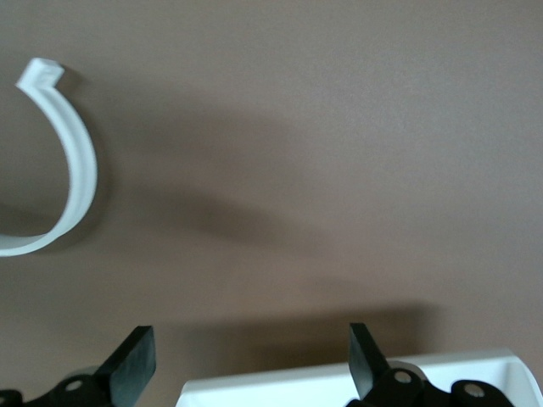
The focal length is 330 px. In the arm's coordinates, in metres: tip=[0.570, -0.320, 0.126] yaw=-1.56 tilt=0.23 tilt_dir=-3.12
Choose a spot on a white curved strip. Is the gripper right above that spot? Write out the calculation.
White curved strip: pixel (73, 178)
Where the gripper would land: (261, 230)
Offset right in the picture ≈ -0.145 m
Offset up in the picture ≈ 0.056 m
Picture right, in the arm's axes = (cos(yaw), sin(yaw)) = (cos(-1.56), sin(-1.56)) = (0.011, -1.000)
Picture up, in the arm's axes = (-sin(yaw), cos(yaw)) = (1.000, 0.011)
Move = offset right × picture right + offset up × picture up = -0.145 × (0.011, -1.000) + 0.056 × (1.000, 0.011) = (0.054, 0.146) m
Target = tip + move = (0.570, -0.320) + (0.054, 0.146) = (0.624, -0.174) m
Distance to move = √(0.054² + 0.146²) = 0.156 m
Lined up (within 0.02 m)? 0.156 ≥ 0.02, so no
